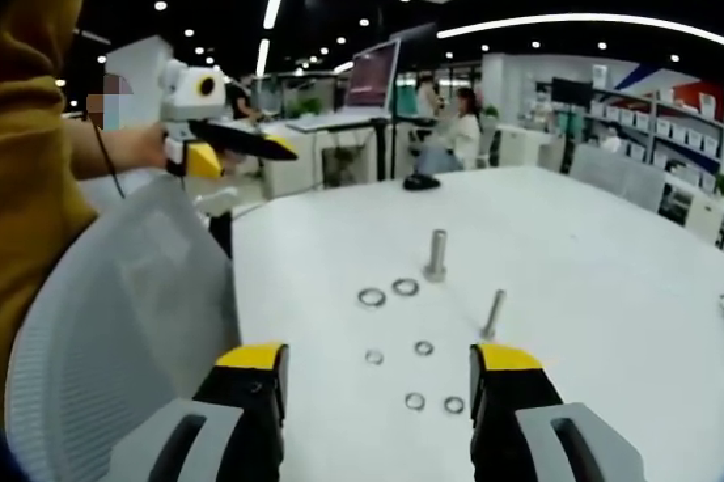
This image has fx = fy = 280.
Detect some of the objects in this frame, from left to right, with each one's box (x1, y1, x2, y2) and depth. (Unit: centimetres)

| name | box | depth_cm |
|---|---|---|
| computer monitor | [344, 39, 401, 110] | 85.0 |
| metal washer | [357, 288, 386, 308] | 32.7 |
| metal washer | [391, 278, 419, 297] | 34.4 |
| black computer mouse | [403, 173, 441, 191] | 69.3 |
| metal washer | [405, 393, 425, 411] | 19.7 |
| metal washer | [414, 341, 435, 356] | 25.4 |
| silver metal bolt | [423, 229, 448, 283] | 35.2 |
| metal washer | [444, 397, 465, 415] | 18.9 |
| silver metal bolt | [480, 289, 507, 341] | 25.5 |

